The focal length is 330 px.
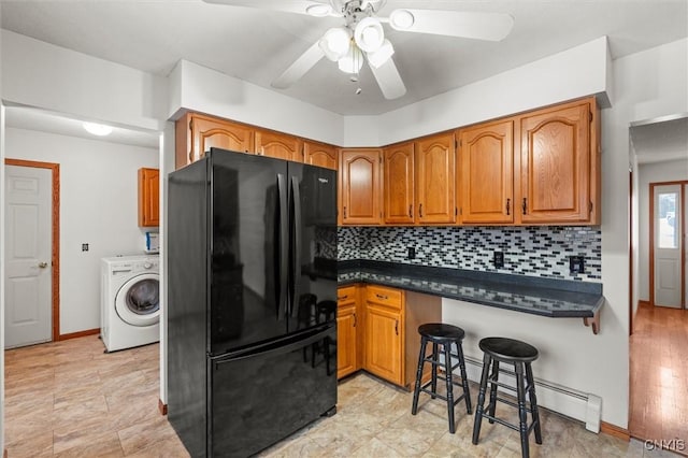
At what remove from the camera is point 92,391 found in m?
2.72

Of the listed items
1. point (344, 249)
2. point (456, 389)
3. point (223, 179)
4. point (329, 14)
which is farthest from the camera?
point (344, 249)

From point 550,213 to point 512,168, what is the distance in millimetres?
404

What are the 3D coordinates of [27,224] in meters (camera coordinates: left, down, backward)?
(3.62, -0.06, -3.72)

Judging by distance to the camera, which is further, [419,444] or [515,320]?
[515,320]

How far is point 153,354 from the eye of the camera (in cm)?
359

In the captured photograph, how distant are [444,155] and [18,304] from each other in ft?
15.8

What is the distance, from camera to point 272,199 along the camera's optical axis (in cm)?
194

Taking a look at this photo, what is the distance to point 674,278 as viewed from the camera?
17.3 feet

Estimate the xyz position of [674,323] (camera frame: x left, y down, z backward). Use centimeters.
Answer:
(-461, 131, -454)

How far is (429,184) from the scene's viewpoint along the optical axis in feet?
9.12

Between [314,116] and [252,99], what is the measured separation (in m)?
0.63

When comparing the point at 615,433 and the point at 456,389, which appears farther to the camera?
the point at 456,389

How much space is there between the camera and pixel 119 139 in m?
4.02

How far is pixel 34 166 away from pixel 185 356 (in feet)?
11.3

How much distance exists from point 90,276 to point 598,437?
5247 mm

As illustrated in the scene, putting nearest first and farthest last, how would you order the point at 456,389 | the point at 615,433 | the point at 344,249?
the point at 615,433, the point at 456,389, the point at 344,249

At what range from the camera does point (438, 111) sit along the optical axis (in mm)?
2686

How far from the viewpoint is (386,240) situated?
358 centimetres

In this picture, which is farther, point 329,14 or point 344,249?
point 344,249

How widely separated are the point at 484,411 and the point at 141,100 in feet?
10.1

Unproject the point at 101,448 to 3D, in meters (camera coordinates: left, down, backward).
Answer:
(1.50, 1.36, -2.02)

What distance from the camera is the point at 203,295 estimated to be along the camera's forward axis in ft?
5.78
